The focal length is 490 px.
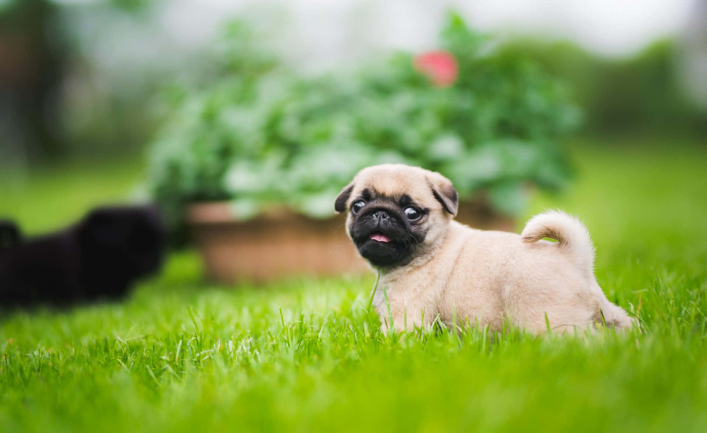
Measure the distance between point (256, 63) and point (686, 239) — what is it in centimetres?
473

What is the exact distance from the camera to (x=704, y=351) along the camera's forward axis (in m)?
1.63

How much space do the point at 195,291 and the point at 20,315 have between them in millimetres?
1252

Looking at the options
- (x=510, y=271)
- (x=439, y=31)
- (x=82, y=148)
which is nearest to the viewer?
(x=510, y=271)

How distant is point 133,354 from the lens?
2180 mm

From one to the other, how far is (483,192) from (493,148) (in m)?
0.44

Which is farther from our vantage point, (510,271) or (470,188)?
(470,188)

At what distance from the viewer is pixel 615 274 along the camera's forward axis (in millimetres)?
2932

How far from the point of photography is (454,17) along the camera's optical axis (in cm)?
448

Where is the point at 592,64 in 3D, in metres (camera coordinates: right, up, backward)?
(7.43, 4.72, -15.23)

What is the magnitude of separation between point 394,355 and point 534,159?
2.96m

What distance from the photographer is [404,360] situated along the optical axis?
1.74 meters

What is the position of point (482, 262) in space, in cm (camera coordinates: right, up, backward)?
(53, -19, -199)

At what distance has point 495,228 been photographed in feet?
13.5

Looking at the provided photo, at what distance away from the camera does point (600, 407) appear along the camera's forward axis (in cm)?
129

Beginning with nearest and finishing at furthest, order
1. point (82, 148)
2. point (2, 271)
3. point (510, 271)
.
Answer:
point (510, 271) < point (2, 271) < point (82, 148)

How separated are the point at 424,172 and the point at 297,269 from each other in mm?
2178

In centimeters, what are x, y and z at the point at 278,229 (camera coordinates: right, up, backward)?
(-63, -11, -414)

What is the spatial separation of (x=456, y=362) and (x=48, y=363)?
5.83ft

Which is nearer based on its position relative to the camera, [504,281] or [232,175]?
[504,281]

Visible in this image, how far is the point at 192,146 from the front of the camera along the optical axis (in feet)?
15.5

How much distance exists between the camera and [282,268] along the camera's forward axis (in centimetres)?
425

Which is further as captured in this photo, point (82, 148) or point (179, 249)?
point (82, 148)
